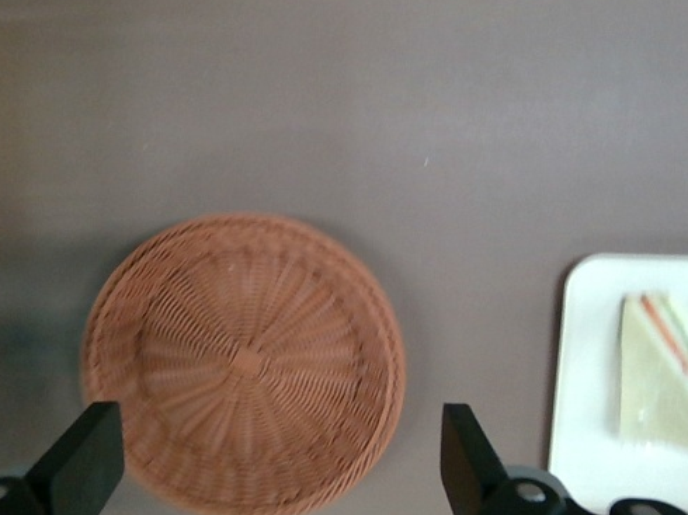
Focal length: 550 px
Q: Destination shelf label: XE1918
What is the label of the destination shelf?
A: XE1918
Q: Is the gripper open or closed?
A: The gripper is open.
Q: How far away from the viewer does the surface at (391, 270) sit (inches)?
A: 21.0 inches.
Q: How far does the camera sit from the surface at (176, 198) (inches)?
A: 20.3 inches.
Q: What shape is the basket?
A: Round
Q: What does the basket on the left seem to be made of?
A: It seems to be made of woven wicker.
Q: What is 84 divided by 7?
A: 12
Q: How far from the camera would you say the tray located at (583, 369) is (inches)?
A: 21.7 inches.
